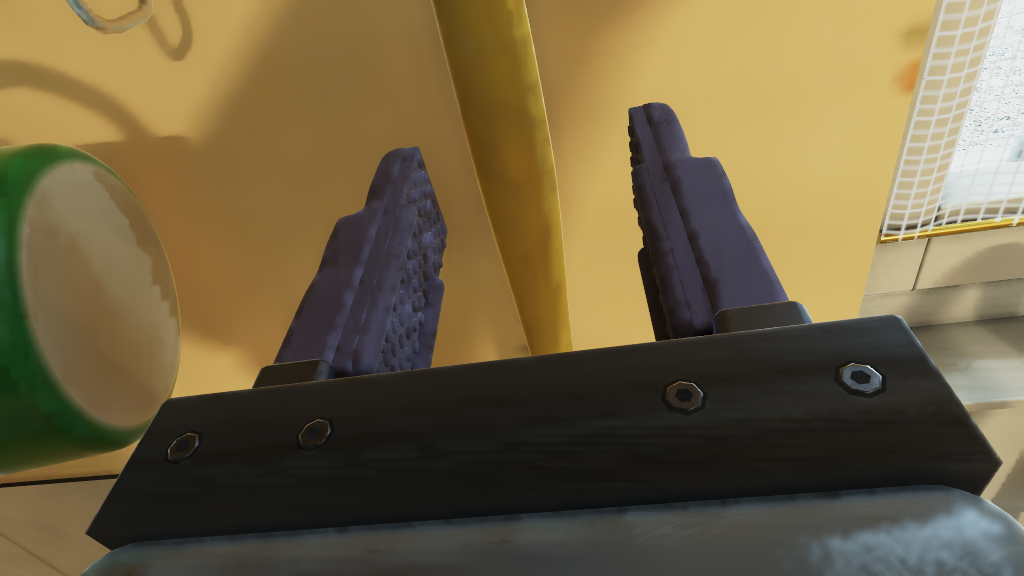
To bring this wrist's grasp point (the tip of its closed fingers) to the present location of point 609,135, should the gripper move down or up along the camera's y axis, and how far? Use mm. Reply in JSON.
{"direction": "up", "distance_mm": 34}

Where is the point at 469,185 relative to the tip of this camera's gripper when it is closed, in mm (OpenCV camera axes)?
(-24, -16, 104)

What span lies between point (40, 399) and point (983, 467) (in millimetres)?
148

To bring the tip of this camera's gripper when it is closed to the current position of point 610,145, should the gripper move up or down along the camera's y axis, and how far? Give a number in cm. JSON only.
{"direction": "up", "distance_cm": 3.0}

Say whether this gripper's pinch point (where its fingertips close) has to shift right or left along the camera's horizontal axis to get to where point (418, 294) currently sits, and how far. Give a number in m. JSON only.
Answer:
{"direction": "left", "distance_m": 0.026}

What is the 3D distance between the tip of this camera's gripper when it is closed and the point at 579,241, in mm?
124

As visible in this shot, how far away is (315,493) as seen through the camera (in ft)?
0.201

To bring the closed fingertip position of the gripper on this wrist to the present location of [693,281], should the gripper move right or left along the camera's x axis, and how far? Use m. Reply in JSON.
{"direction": "right", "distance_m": 0.024}

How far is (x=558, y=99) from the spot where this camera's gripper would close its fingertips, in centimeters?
9.1

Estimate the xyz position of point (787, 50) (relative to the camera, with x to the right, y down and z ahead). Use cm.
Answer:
(10.4, -8.9, 21.1)

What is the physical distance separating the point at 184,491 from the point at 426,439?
29 mm

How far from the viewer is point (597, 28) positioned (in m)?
0.209

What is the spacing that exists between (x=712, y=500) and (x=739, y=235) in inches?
2.04

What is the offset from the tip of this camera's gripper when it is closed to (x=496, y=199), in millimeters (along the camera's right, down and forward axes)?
(-10, 2, 28)

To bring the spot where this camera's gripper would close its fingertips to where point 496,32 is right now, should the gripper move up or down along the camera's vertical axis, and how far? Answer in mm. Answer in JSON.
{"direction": "up", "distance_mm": 37}

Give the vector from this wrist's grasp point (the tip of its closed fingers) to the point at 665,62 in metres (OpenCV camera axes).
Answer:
(0.054, -0.056, 0.066)

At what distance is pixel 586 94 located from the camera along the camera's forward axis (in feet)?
0.740

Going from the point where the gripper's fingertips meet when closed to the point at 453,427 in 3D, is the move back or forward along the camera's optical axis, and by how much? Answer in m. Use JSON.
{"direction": "back", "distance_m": 0.086}

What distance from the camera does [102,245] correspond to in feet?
0.452

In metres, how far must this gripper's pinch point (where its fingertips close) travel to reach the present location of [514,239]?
0.038
